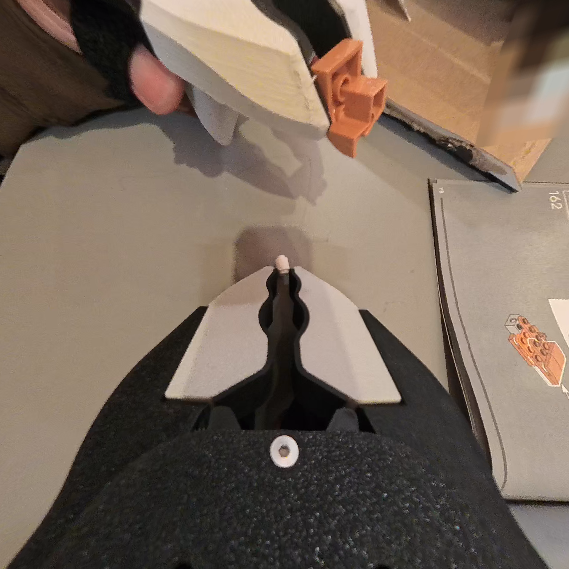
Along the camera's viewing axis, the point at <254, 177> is 6.5 in out.
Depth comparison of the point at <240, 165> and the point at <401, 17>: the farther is the point at <401, 17>.
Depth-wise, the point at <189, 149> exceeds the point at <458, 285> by 0.9 in.
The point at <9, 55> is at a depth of 4.9 in.
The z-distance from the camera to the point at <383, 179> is 6.5 in.
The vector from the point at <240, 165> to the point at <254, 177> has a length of 0.5 in.
